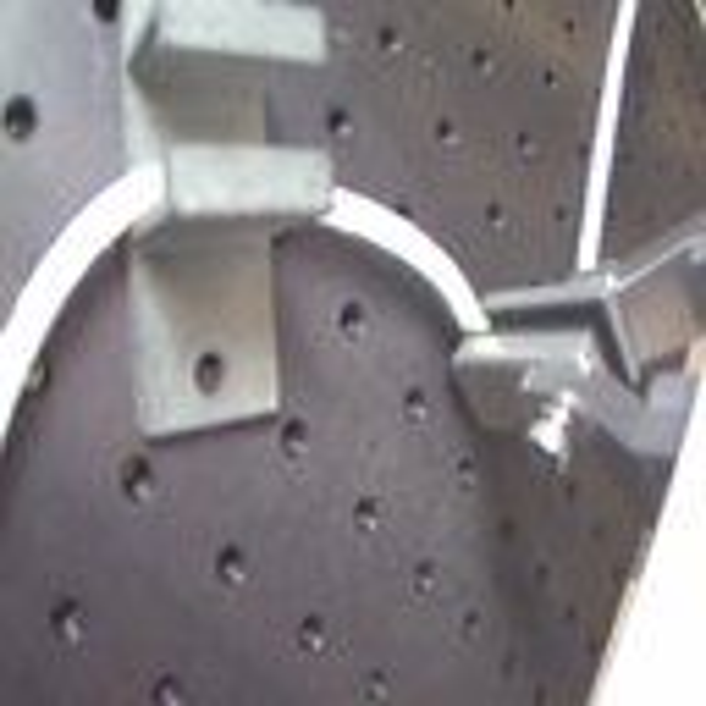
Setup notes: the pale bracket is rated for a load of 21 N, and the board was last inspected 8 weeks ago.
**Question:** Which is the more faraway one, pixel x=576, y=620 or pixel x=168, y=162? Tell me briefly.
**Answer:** That would be pixel x=576, y=620.

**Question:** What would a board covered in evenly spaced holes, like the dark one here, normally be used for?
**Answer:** It is normally used for mounting fixtures or parts at chosen positions.

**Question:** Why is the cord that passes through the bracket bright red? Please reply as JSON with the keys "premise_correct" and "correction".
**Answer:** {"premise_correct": false, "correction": "The cord is white, not bright red."}

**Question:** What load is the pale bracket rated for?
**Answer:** 21 N

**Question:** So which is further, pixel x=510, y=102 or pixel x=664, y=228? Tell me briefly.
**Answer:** Pixel x=664, y=228 is further away.

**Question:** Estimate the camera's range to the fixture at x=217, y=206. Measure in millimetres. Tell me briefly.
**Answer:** Approximately 81 millimeters.

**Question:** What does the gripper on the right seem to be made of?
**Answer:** Grey metal, by the look of it

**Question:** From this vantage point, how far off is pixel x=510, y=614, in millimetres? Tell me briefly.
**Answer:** Looks like 166 millimeters.

